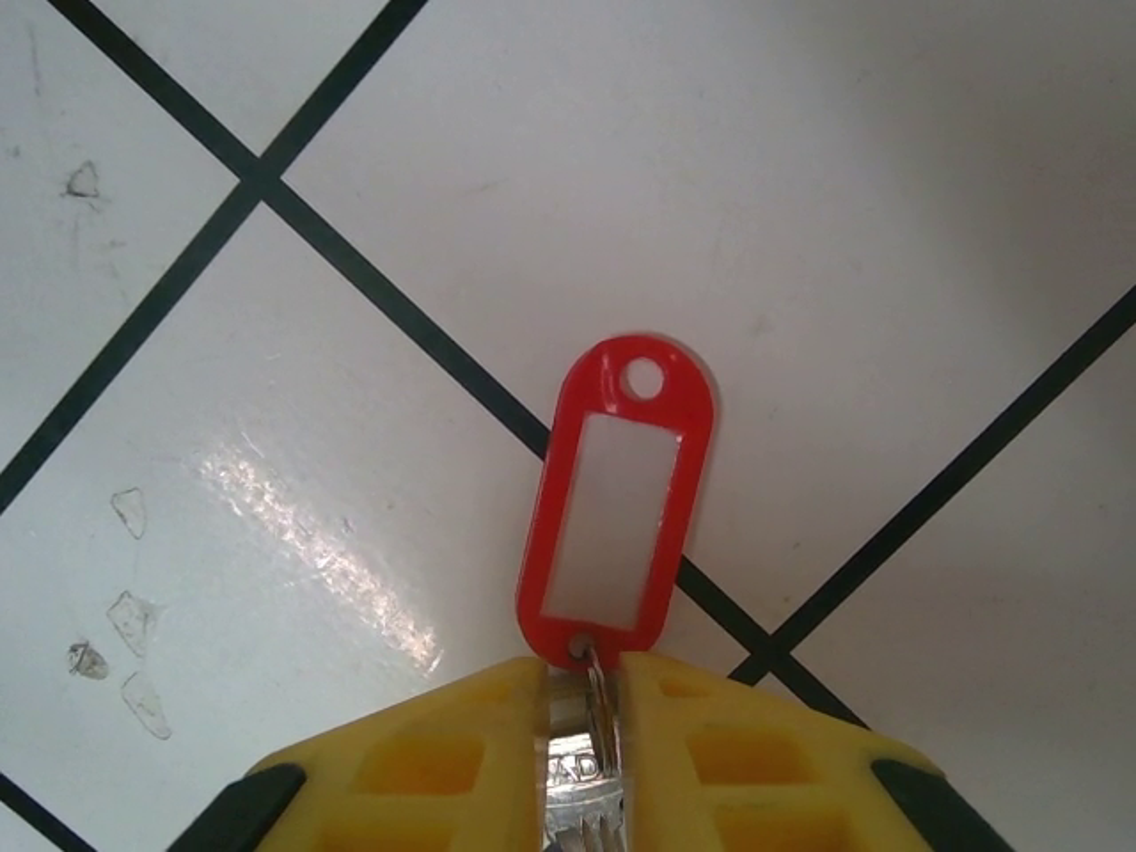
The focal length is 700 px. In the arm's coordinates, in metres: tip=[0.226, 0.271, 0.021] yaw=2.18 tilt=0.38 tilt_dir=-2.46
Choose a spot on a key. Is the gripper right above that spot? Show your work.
Key: pixel (616, 496)
Spot straight below the gripper: (584, 659)
Error right in the picture: about 0.006 m
Error up in the picture: about 0.024 m
Picture right, in the arm's axes = (cos(yaw), sin(yaw)) = (cos(2.18), sin(2.18)) = (-0.572, 0.820)
Picture up, in the arm's axes = (-sin(yaw), cos(yaw)) = (-0.820, -0.572)
Move = error right * picture right + error up * picture up = 0.006 * (-0.572, 0.820) + 0.024 * (-0.820, -0.572) = (-0.023, -0.009) m
New position = tip + move = (0.226, 0.271) + (-0.023, -0.009) = (0.203, 0.262) m
Distance to move = sqrt((-0.023)^2 + (-0.009)^2) = 0.025 m
Lined up (within 0.02 m)? 0.025 >= 0.02, so no
